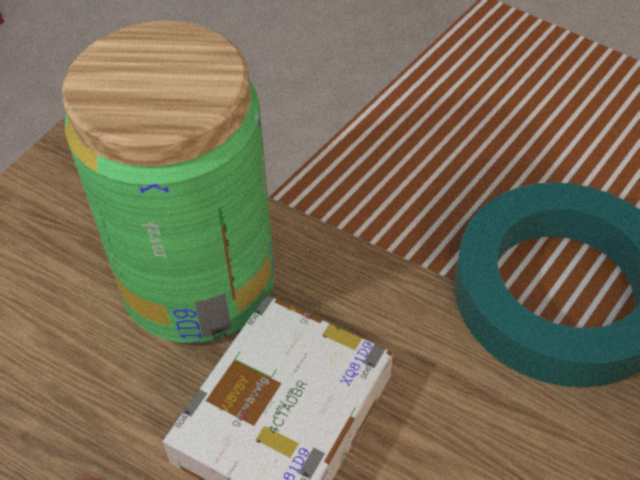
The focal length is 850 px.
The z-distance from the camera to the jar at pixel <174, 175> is 13.4 in.
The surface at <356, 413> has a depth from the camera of 15.3 in.
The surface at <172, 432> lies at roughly 15.1 in from the camera.
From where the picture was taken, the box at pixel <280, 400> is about 15.5 in away.
